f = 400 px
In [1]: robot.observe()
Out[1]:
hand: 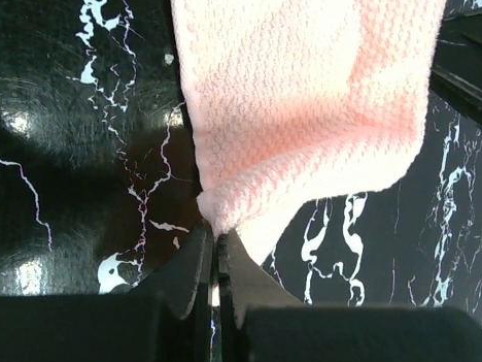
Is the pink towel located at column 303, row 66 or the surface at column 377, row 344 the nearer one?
The surface at column 377, row 344 sits closer.
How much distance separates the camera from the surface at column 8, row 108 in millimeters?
I'd say 141 millimeters.
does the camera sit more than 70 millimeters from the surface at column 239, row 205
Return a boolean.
True
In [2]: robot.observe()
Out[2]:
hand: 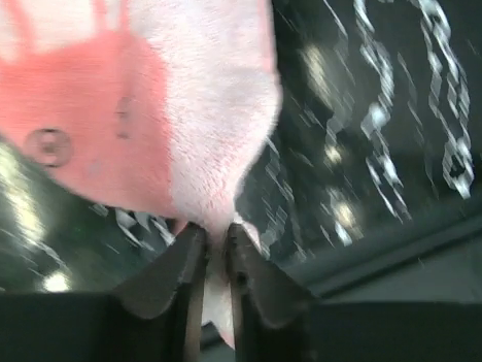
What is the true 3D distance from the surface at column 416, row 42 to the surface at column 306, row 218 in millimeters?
About 144 millimeters.
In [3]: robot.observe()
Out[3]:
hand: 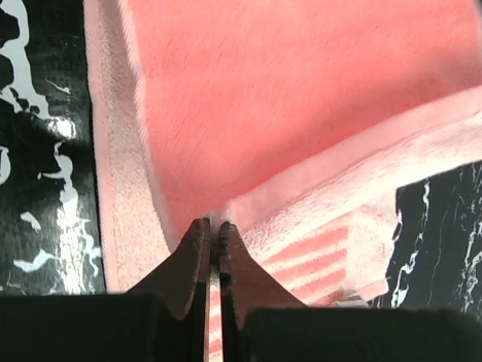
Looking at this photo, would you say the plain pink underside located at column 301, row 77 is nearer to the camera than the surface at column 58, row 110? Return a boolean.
False
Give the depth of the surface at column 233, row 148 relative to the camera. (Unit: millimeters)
Close to 194 millimeters.
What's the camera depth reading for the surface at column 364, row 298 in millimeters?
Somewhere near 340 millimeters.
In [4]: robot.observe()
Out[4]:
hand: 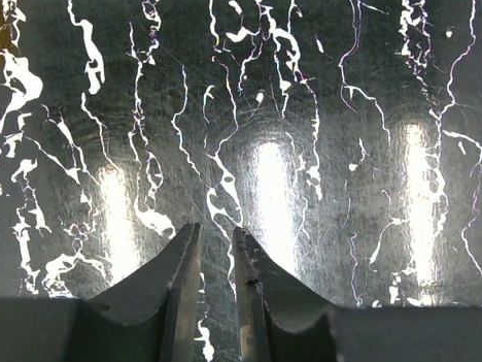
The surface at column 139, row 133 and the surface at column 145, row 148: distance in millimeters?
Around 12 millimeters.
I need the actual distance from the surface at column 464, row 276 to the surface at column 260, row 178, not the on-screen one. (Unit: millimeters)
That's roughly 191 millimeters.
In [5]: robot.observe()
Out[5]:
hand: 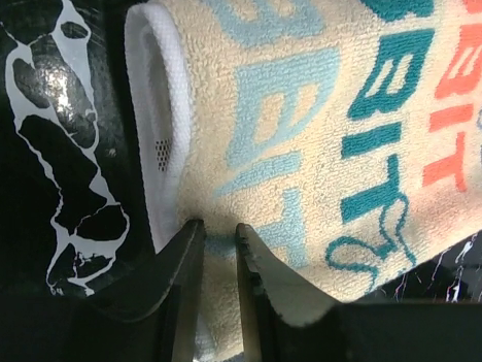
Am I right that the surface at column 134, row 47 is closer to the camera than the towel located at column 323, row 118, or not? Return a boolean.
True
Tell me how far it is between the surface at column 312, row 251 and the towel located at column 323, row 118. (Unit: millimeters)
About 54 millimeters apart.
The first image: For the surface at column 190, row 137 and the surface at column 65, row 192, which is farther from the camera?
the surface at column 190, row 137
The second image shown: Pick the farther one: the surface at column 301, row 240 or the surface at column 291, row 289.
The farther one is the surface at column 301, row 240.
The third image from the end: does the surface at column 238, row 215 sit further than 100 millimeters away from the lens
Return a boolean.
True
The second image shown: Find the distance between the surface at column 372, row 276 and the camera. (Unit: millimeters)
Roughly 303 millimeters from the viewpoint.
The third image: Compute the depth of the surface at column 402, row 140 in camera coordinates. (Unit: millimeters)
I'd say 218 millimeters.
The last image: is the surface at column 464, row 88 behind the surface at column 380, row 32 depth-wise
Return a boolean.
True
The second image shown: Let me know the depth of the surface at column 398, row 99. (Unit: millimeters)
The depth is 286 millimeters.
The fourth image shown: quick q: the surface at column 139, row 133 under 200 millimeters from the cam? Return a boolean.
False
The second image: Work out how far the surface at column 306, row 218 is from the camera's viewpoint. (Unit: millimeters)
Around 279 millimeters.
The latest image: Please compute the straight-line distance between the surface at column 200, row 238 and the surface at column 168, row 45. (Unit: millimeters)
I get 62 millimeters.
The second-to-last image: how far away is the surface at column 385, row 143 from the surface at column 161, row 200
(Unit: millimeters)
Straight line: 179 millimeters.
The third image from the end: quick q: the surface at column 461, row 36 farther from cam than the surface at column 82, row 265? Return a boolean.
True
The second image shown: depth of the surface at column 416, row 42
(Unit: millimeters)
That's 283 millimeters.
